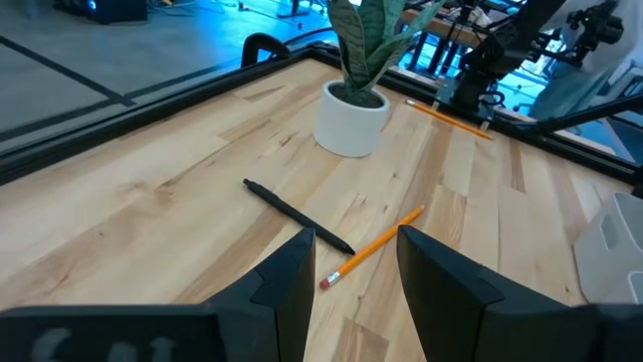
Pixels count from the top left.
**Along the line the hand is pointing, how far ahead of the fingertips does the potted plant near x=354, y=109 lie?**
About 0.330 metres along the axis.

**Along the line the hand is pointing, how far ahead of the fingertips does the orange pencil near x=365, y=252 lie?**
About 0.185 metres along the axis.

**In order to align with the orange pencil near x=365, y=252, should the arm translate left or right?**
Easy: right.

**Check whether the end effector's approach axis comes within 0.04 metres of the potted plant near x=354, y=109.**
yes

